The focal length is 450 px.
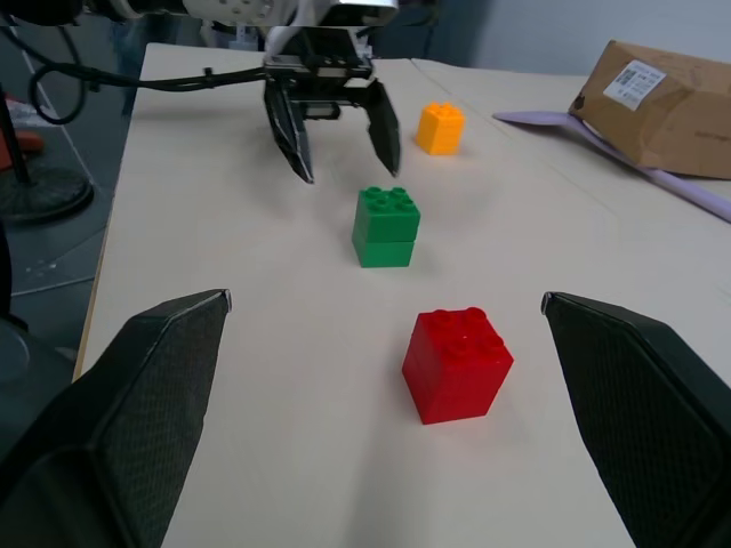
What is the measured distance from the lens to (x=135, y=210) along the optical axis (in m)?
0.289

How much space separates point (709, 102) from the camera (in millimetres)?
431

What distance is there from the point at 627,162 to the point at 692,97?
3.04 inches

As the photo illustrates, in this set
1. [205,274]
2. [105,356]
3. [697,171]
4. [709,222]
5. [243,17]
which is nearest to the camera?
[105,356]

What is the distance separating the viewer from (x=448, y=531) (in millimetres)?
156

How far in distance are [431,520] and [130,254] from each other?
0.678 ft

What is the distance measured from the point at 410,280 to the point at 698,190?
33.6 cm

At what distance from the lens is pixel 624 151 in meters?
0.465

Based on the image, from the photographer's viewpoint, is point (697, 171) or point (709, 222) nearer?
point (709, 222)

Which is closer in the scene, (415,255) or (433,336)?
(433,336)

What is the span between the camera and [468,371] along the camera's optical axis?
0.172 meters

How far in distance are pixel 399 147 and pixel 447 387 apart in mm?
196

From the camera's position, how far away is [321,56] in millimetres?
294

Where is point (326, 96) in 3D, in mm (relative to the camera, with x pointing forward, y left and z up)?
(328, 25, 128)

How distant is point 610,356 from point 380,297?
7.12 inches

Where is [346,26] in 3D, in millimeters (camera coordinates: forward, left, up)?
(296, 10, 161)

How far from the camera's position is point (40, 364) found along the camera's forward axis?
34.4 centimetres

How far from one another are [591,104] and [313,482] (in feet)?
1.658

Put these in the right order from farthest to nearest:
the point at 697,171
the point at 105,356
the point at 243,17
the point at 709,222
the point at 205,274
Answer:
the point at 697,171 > the point at 709,222 > the point at 243,17 > the point at 205,274 > the point at 105,356

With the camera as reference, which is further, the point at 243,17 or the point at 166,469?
the point at 243,17

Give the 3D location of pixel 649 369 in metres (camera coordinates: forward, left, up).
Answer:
(0.066, -0.042, -0.014)

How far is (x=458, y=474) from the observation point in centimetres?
17.3

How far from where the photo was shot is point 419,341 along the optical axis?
0.189m
